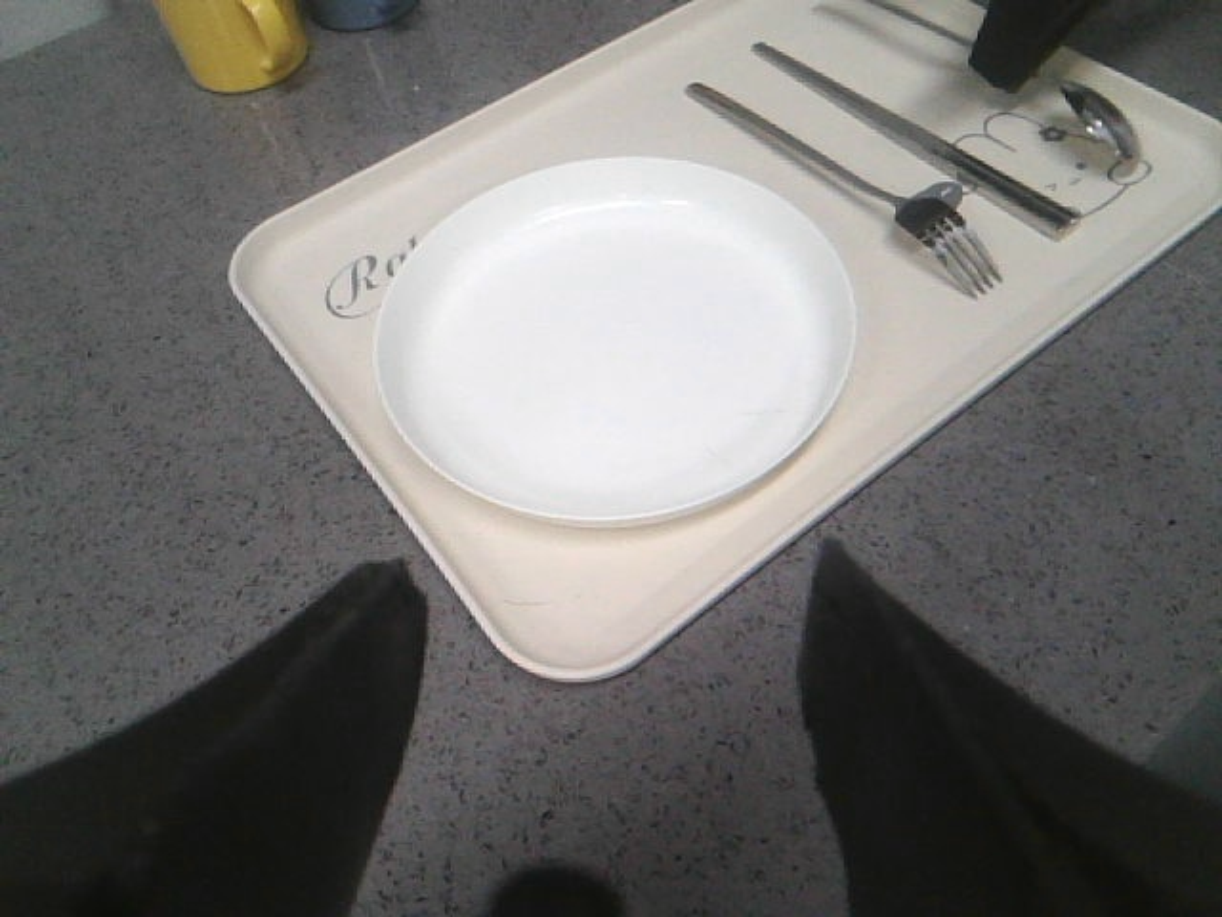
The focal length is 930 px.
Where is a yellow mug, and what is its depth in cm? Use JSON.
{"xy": [239, 46], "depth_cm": 48.7}
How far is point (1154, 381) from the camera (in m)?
0.347
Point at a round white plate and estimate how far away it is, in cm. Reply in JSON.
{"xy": [617, 335], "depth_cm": 37.8}
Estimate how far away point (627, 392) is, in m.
0.360
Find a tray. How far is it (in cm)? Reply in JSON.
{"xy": [575, 602], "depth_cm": 31.2}
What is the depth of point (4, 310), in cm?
42.3
